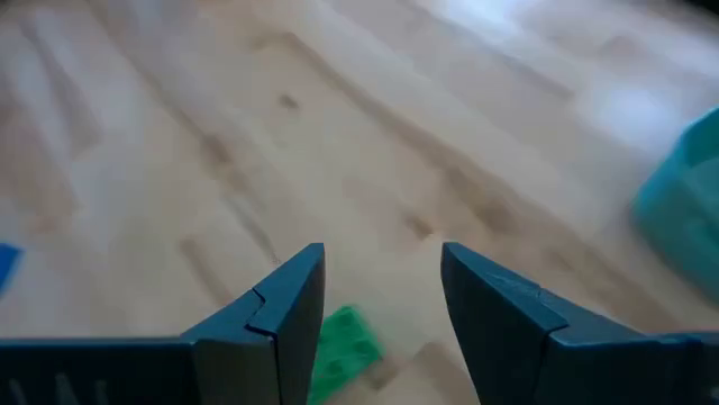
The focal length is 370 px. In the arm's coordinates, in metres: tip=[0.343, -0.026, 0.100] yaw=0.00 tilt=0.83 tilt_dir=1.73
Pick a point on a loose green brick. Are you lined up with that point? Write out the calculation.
Loose green brick: at (336, 349)
Spot straight below the gripper: (410, 319)
Offset right in the image ≈ -0.037 m
Offset up in the image ≈ -0.017 m
Image right, in the arm's axes = (cos(yaw), sin(yaw)) = (cos(0.00), sin(0.00)) = (1.000, 0.000)
Image up, in the arm's axes = (-sin(yaw), cos(yaw)) = (0.000, 1.000)
Move = offset right × image right + offset up × image up = -0.037 × (1.000, 0.000) + (-0.017) × (0.000, 1.000) = (-0.037, -0.017) m
Goal = tip + move = (0.343, -0.026) + (-0.037, -0.017) = (0.306, -0.043) m
Length of the move = √((-0.037)² + (-0.017)²) = 0.041 m
Lined up (within 0.02 m)? 0.041 ≥ 0.02, so no
